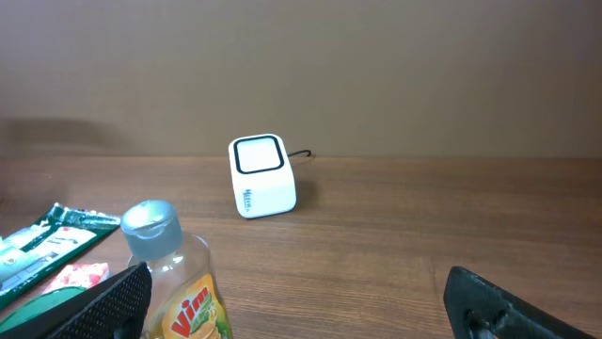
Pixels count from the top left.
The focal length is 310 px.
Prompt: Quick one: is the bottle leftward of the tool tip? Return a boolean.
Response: True

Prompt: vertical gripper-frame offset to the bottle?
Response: 8.9 centimeters down

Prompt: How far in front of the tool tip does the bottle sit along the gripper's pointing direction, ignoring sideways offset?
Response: 6.4 centimeters

